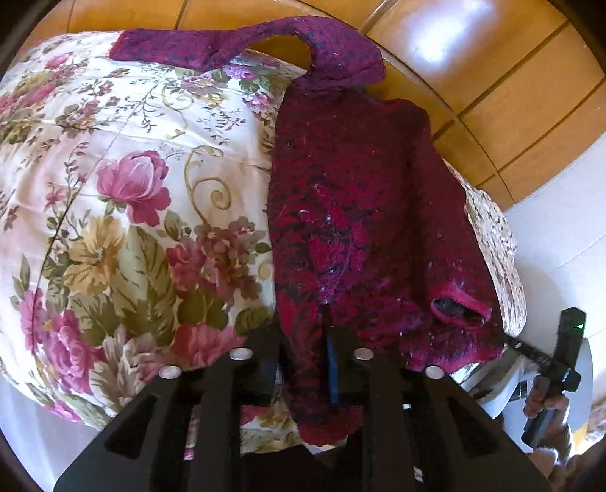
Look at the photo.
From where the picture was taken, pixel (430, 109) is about 18.2 inches away.
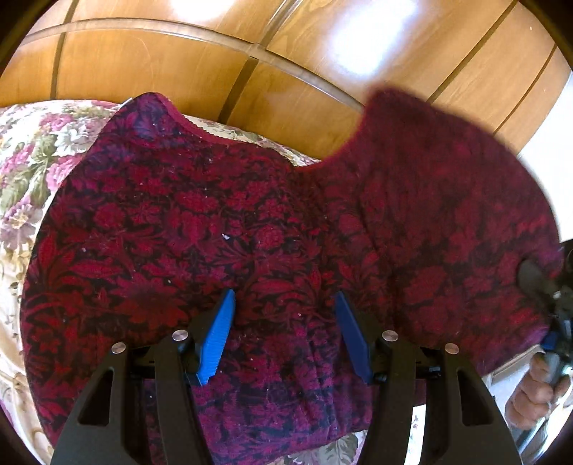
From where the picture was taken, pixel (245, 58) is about 10.6 inches away.
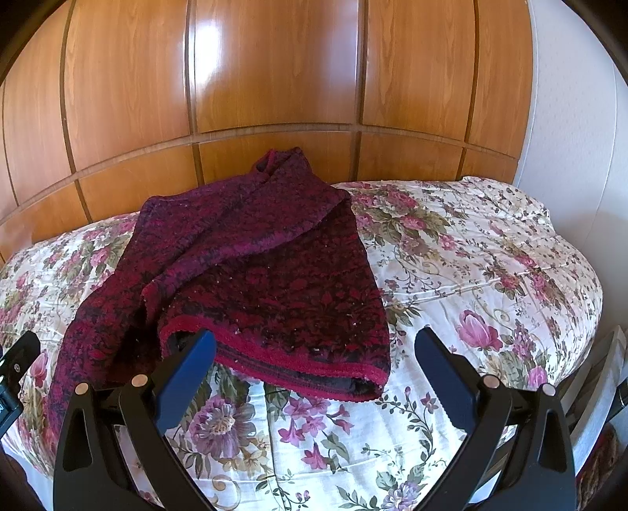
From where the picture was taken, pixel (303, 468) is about 5.6 inches away.
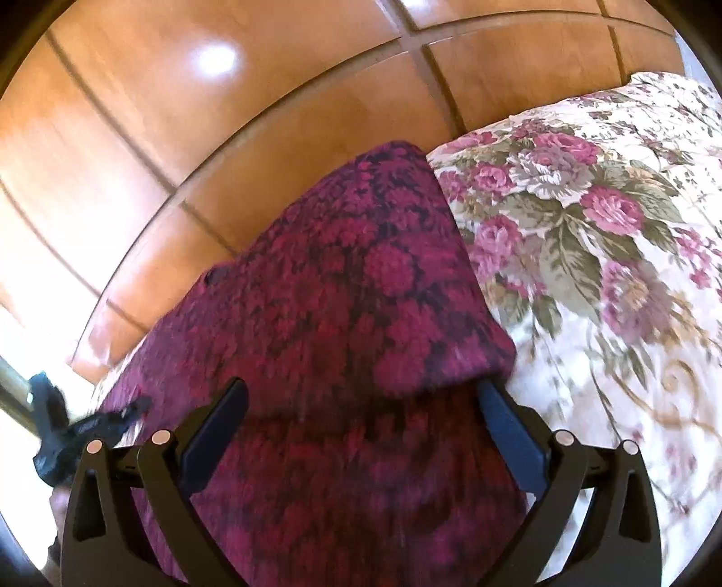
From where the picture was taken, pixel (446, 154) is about 9.8 inches away.
